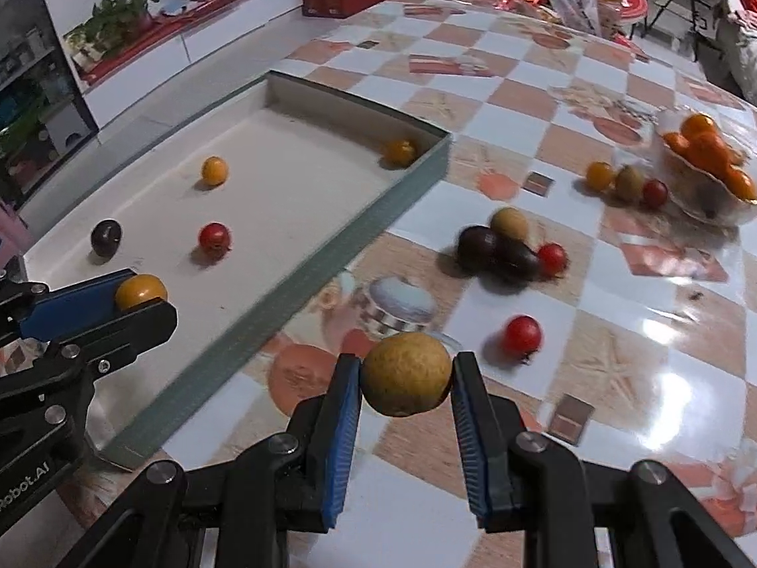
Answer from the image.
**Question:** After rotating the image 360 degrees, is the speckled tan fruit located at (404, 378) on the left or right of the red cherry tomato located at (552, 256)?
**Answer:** Left

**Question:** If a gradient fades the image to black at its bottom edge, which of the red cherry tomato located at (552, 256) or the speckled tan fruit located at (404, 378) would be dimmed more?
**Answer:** The speckled tan fruit

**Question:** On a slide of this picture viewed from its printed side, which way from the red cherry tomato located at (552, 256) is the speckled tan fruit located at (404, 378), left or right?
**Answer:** Left

